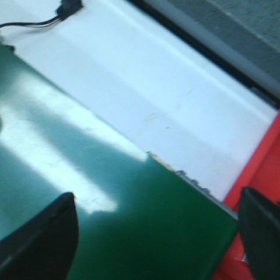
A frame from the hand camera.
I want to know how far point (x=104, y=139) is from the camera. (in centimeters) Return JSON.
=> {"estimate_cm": 27.0}
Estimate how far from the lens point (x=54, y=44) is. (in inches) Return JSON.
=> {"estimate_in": 14.2}
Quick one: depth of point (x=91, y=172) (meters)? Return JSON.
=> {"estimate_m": 0.262}
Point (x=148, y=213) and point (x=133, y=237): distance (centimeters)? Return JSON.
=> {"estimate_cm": 2.3}
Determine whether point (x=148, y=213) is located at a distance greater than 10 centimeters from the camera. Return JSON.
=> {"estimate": true}
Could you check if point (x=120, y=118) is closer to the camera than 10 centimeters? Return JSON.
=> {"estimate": false}
